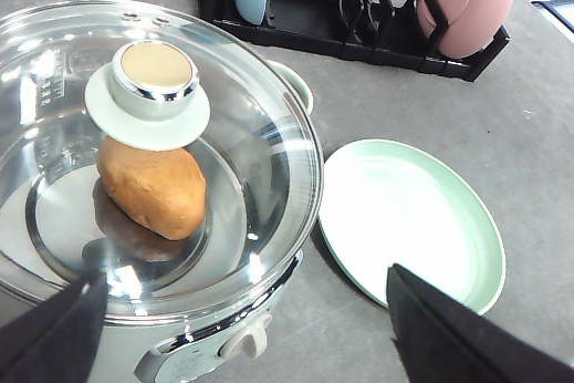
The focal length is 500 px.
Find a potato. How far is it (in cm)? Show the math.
Location: (157, 187)
Opposite edges: (103, 183), (205, 198)
Size in the image = √((205 − 103)² + (198 − 183)²) = 103 px
True size ≈ 7.4 cm
Depth = focal length × true size ÷ size in the image = 500 × 7.4 ÷ 103 = 35.9 cm
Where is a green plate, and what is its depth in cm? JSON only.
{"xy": [396, 206], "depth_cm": 54.1}
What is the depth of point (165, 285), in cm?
36.8
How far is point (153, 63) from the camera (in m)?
0.274
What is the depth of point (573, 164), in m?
0.685
